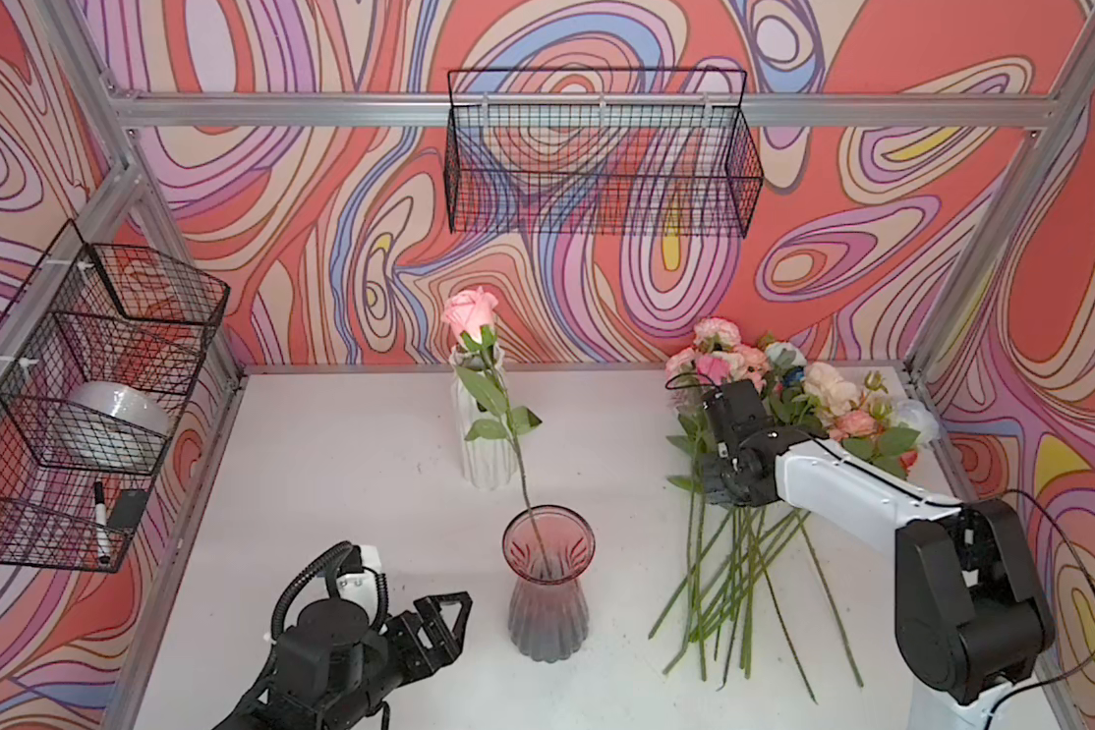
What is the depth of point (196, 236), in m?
1.07
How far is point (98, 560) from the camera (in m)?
0.70
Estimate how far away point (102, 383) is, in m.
0.76
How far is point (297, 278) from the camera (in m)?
1.14
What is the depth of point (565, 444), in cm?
112.9
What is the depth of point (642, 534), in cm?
101.8
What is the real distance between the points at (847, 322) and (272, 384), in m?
1.00
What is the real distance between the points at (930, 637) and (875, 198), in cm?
75.2
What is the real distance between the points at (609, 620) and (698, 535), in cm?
17.6
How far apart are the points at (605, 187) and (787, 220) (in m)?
0.28
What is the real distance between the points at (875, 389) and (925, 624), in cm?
69.2
